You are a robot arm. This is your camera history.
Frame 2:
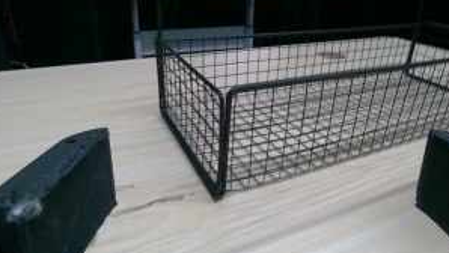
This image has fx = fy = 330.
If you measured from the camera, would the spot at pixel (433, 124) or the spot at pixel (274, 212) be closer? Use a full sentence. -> Looking at the spot at pixel (433, 124) and the spot at pixel (274, 212), what sits nearer the lens is the spot at pixel (274, 212).
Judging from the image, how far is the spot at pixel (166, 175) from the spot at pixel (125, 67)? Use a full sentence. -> A straight line from the spot at pixel (166, 175) to the spot at pixel (125, 67) would be 28.1 centimetres long.
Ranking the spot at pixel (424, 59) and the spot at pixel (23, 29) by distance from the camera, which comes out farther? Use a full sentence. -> In terms of distance to the camera, between the spot at pixel (424, 59) and the spot at pixel (23, 29) the larger belongs to the spot at pixel (23, 29).
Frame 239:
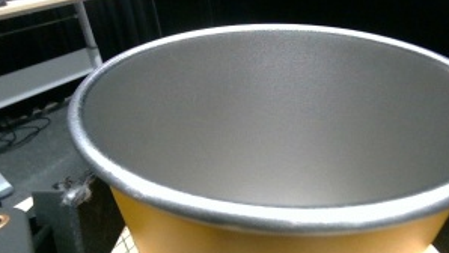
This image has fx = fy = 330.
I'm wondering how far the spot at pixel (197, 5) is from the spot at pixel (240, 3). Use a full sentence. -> A straight line from the spot at pixel (240, 3) to the spot at pixel (197, 5) would be 23.7 centimetres long.
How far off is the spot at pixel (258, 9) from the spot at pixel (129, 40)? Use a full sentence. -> The real-world distance between the spot at pixel (129, 40) and the spot at pixel (258, 9) is approximately 131.1 centimetres.
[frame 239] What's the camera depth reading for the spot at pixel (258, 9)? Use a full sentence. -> The camera is separated from the spot at pixel (258, 9) by 138.3 centimetres.
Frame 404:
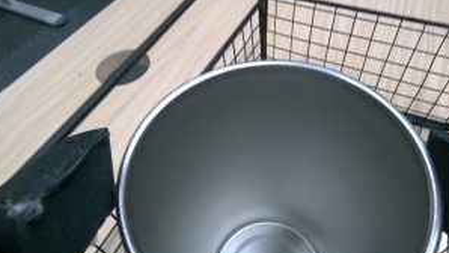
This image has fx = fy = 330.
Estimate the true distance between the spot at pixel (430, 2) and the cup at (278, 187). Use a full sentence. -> The real-world distance between the spot at pixel (430, 2) and the cup at (278, 187) is approximately 29.2 centimetres.
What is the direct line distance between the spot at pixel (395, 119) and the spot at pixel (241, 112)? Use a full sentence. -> The real-world distance between the spot at pixel (395, 119) and the spot at pixel (241, 112) is approximately 5.5 centimetres.
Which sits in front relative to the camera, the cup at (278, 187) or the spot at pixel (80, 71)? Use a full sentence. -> Of the two, the cup at (278, 187) and the spot at pixel (80, 71), the one nearest the camera is the cup at (278, 187).
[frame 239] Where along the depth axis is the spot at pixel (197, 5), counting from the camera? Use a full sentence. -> The spot at pixel (197, 5) appears at a camera distance of 156.7 centimetres.
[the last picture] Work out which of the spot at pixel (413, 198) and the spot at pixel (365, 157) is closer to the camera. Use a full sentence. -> Of the spot at pixel (413, 198) and the spot at pixel (365, 157), the shallower in depth is the spot at pixel (413, 198).
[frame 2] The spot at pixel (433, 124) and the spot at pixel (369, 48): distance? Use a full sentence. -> From the spot at pixel (433, 124) to the spot at pixel (369, 48) it is 32.7 centimetres.
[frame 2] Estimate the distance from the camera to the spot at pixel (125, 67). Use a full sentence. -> In camera coordinates, the spot at pixel (125, 67) has a depth of 47.9 centimetres.
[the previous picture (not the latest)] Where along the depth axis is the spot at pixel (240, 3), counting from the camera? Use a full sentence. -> From the look of it, the spot at pixel (240, 3) is 144.1 centimetres from the camera.
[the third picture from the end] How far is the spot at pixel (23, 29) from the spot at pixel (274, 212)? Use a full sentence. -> The estimated distance from the spot at pixel (274, 212) to the spot at pixel (23, 29) is 190.6 centimetres.
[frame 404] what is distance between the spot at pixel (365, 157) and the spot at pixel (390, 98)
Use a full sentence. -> The spot at pixel (365, 157) and the spot at pixel (390, 98) are 16.5 centimetres apart.
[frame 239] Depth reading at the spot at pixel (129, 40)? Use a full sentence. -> The distance from the camera to the spot at pixel (129, 40) comes out to 238.4 centimetres.
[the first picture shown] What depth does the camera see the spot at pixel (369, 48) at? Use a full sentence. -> The distance from the camera to the spot at pixel (369, 48) is 61.8 centimetres.
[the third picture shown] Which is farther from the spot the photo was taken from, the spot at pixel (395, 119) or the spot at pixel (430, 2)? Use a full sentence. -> Of the spot at pixel (395, 119) and the spot at pixel (430, 2), the camera is farther from the spot at pixel (430, 2).
